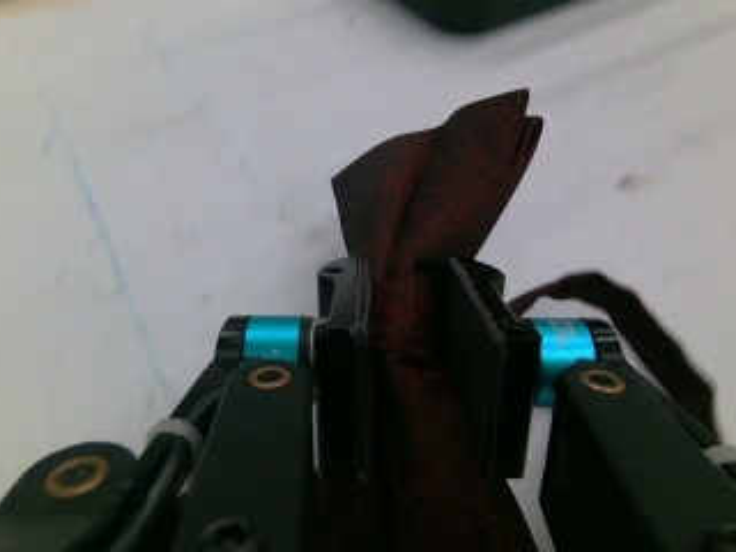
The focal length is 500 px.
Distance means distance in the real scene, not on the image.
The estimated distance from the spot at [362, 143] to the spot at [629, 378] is 14 centimetres.
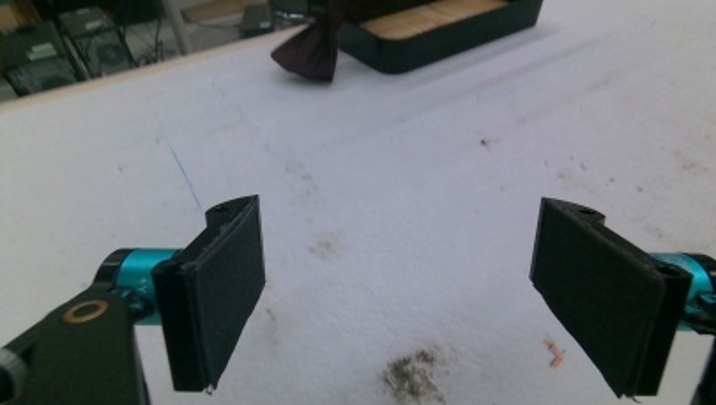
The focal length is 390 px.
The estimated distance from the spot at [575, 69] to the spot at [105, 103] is 38 centimetres.
